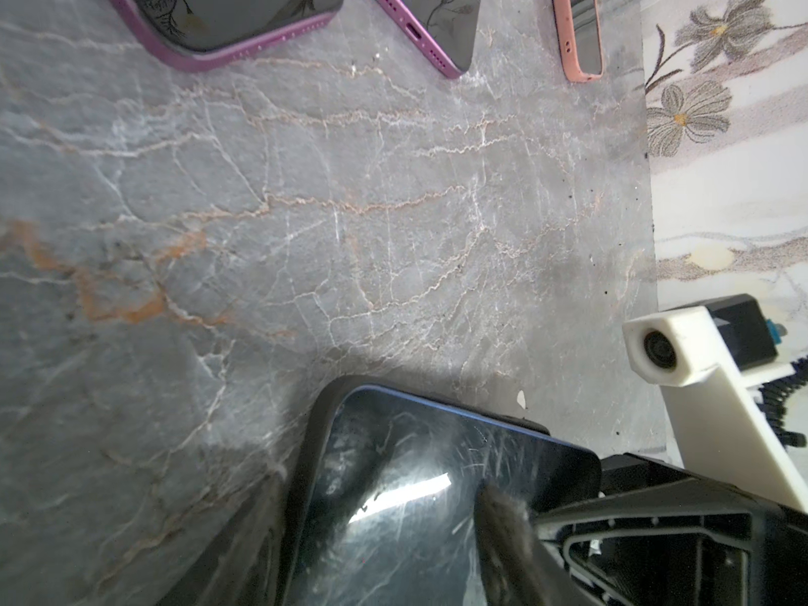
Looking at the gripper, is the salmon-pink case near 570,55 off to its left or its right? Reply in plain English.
Should be right.
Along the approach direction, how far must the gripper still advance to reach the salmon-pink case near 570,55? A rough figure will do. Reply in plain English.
Still 25 centimeters.
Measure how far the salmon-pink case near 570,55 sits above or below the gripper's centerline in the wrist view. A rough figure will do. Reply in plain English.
It's 13 centimeters up.
